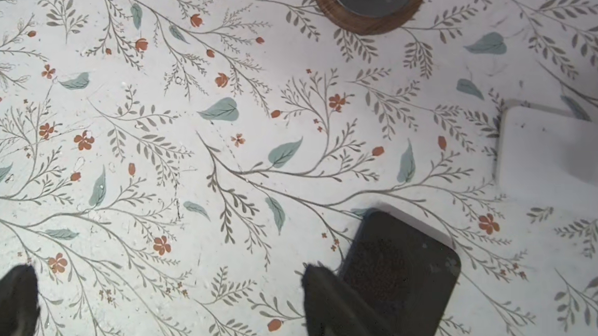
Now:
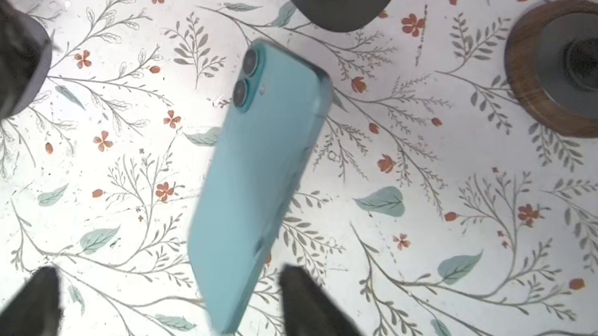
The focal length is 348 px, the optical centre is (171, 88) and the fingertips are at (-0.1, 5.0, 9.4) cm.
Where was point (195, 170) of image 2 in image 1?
[70, 109]
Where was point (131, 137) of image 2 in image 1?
[16, 91]
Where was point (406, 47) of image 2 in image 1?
out of view
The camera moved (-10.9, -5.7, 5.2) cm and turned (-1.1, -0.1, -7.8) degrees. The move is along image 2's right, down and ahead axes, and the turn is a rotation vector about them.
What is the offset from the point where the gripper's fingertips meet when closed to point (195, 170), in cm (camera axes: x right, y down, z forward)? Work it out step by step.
Match in image 1: (70, 109)
Lens distortion: small
With the camera's turn undone = (70, 109) rotated by (1.1, 0.1, 7.8) degrees = (69, 88)
Parallax in x = 69 - 195 = -126 px
Pixels from centre = 69 - 171 = -102 px
Depth = (focal length * move right - pixels from centre * move ahead) / parallax = (348 * (-10.9) - (-102) * 5.2) / (-126) = (-3793.2 - (-530.4)) / (-126) = -3262.8 / (-126) = 25.9 cm
Right of the camera ~ 1.8 cm
Down from the camera ~ 5.7 cm
Offset = (right, down, depth) - fingertips = (1.8, 5.7, 25.9) - (-0.1, 5.0, 9.4) = (1.9, 0.7, 16.5) cm
Between the fingers? no
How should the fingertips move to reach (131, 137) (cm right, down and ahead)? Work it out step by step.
Match in image 1: (16, 91)
Lens distortion: small
With the camera's turn undone = (16, 91) rotated by (1.1, 0.1, 7.8) degrees = (18, 63)
Parallax in x = 18 - 131 = -113 px
Pixels from centre = 18 - 171 = -153 px
Depth = (focal length * move right - pixels from centre * move ahead) / parallax = (348 * (-10.9) - (-153) * 5.2) / (-113) = (-3793.2 - (-795.6)) / (-113) = -2997.6 / (-113) = 26.5 cm
Right of the camera ~ -3.0 cm
Down from the camera ~ 3.5 cm
Offset = (right, down, depth) - fingertips = (-3.0, 3.5, 26.5) - (-0.1, 5.0, 9.4) = (-2.9, -1.5, 17.1) cm
Between the fingers? no
